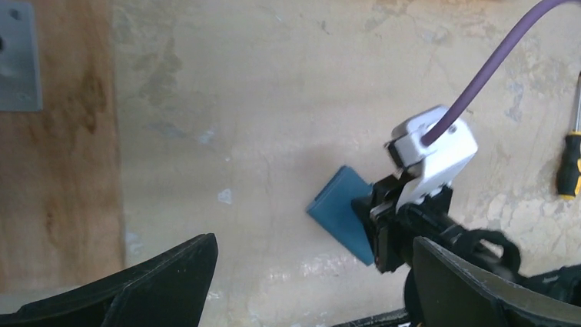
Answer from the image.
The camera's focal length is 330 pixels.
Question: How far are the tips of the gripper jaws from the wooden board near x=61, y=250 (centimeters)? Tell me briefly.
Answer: Measured at the fingertips, my distance to the wooden board near x=61, y=250 is 31.2 centimetres.

